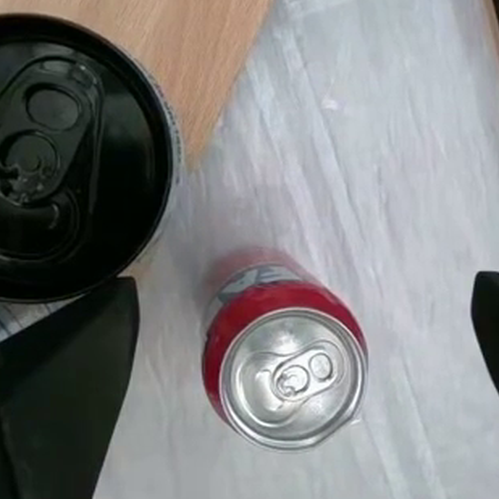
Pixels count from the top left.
Question: With one ping from a sonar on the camera, would it pick up the echo off the small red can located at (283, 357) before the one off the black-lidded can located at (25, 155)?
Answer: No

Question: If the small red can located at (283, 357) is tapped gently on its left side as the camera sees it, so it shifts a bit, are the black-lidded can located at (25, 155) and the small red can located at (283, 357) closer together or further apart afterwards?
Answer: Further apart

